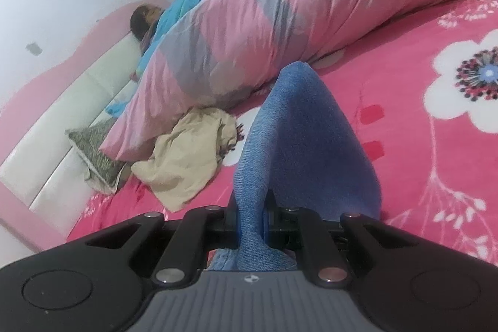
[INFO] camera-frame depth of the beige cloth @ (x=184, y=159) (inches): 25
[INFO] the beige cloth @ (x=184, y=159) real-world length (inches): 11
